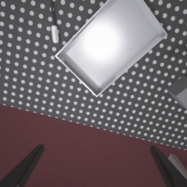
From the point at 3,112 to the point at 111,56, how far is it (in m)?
1.497

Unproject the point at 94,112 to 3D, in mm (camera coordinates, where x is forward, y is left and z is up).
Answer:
(450, -5, -60)

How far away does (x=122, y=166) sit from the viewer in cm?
172.3

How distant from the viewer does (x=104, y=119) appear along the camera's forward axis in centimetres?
45.6

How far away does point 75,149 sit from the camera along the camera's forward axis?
64.89 inches

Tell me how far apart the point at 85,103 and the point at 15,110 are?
51.72 inches

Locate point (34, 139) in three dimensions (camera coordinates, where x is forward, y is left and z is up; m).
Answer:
(1.616, 0.639, -0.506)

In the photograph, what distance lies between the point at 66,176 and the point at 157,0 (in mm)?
1974

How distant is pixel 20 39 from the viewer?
0.383m

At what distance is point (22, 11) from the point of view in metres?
0.361

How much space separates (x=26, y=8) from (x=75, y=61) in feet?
0.551

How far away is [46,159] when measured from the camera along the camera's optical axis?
1705mm

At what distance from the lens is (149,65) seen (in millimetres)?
397

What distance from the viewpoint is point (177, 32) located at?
0.366 m

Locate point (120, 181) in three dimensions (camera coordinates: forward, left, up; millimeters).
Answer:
(1802, -342, -1097)

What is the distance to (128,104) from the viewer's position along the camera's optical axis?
437 mm
